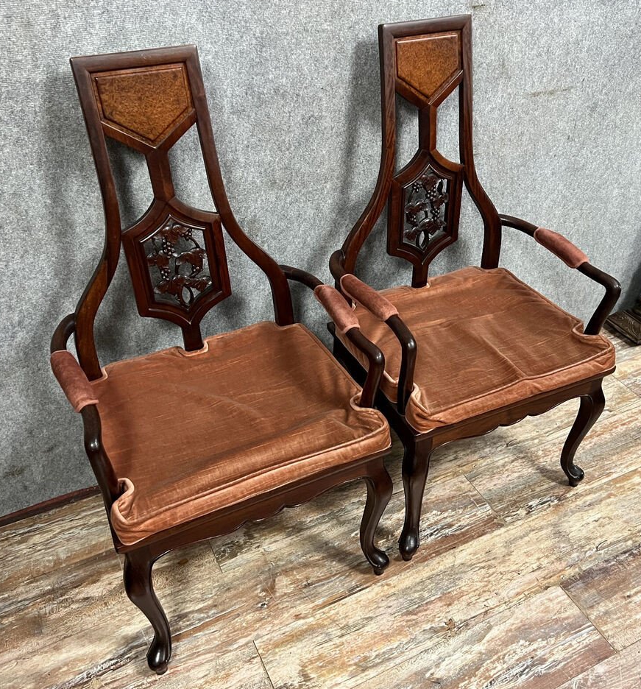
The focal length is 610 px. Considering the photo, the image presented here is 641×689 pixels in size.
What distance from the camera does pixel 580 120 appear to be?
197cm

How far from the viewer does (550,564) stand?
166 cm

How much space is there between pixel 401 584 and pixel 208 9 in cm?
149

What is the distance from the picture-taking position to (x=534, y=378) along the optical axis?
149cm

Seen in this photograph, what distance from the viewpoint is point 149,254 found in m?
1.50

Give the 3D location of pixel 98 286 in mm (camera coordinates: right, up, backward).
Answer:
(-517, 135, -1422)

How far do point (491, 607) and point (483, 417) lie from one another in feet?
1.66

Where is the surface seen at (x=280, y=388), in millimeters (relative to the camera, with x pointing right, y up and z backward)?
(-98, -106, -1474)

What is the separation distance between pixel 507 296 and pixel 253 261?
76cm

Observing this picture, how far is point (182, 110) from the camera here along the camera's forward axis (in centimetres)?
137

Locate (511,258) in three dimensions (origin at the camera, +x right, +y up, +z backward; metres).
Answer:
(0.68, 0.31, -2.17)

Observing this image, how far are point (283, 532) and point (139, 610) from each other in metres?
0.43

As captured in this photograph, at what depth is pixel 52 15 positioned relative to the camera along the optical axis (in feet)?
4.09

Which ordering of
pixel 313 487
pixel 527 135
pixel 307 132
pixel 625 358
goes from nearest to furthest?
1. pixel 313 487
2. pixel 307 132
3. pixel 527 135
4. pixel 625 358

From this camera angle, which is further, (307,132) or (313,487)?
(307,132)

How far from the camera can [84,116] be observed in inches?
50.4

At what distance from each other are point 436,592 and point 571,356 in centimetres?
71

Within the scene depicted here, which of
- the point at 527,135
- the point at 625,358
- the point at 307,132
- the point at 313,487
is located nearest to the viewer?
the point at 313,487

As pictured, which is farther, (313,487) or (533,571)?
(533,571)

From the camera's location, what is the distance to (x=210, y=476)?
124 centimetres

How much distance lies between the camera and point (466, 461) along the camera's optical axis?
1.97 metres

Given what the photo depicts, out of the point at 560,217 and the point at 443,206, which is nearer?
the point at 443,206

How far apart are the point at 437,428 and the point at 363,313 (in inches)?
16.4
